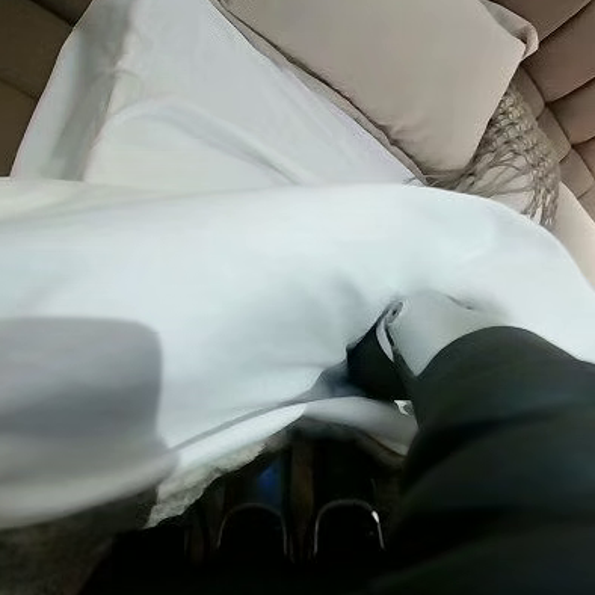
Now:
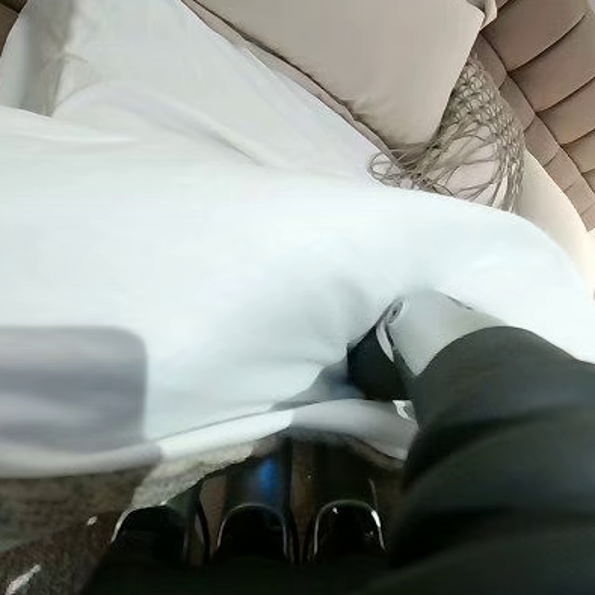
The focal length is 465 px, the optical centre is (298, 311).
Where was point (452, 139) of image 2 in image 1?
[487, 168]
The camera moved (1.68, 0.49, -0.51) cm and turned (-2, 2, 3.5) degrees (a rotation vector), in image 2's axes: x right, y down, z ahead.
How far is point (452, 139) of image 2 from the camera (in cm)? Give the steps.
Same point in image 1: (487, 168)
Lens distortion: small
Corrected for the turn = (487, 168) rotated by (2, -2, -3.5) degrees = (461, 141)
Parallax in x = 461 - 452 = 9 px, too small to triangulate
Estimated depth ~ 96.5 cm
